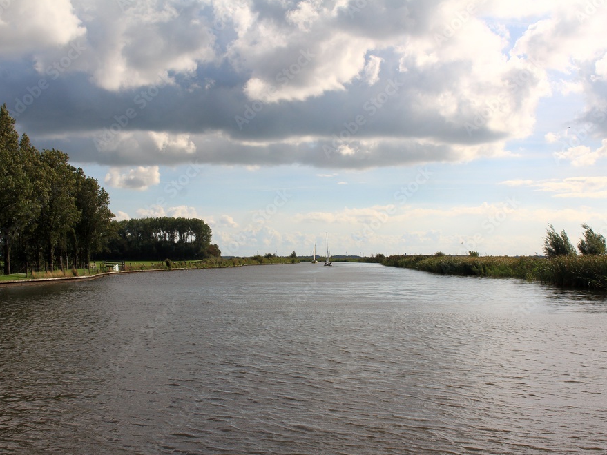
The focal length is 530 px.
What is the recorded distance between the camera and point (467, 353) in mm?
14960

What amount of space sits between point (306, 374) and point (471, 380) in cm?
375

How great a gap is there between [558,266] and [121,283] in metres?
41.1

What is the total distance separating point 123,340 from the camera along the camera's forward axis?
57.9 feet

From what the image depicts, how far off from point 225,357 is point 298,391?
13.4ft

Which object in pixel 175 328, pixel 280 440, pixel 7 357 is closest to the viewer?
pixel 280 440

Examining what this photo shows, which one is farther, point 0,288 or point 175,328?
point 0,288

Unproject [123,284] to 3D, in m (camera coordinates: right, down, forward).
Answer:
(-18.00, 5.67, 53.66)

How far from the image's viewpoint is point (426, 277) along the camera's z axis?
66.9m

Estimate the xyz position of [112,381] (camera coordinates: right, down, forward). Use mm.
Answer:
(-4245, 3435, 11972)

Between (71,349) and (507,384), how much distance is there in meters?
12.1

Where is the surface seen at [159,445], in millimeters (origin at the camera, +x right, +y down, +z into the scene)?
(-2156, 3264, 8015)

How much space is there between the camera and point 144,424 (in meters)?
9.05

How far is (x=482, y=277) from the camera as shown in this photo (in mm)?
63459

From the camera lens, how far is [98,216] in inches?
3043

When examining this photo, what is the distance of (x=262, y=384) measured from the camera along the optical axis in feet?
38.1

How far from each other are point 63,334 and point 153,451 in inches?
490

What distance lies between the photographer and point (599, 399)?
33.7 ft

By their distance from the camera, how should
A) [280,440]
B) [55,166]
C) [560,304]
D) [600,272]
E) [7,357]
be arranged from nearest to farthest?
[280,440] < [7,357] < [560,304] < [600,272] < [55,166]

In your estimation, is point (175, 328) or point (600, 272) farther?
point (600, 272)

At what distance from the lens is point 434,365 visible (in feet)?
44.0

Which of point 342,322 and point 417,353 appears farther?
point 342,322

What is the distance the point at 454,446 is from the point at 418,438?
0.57 m
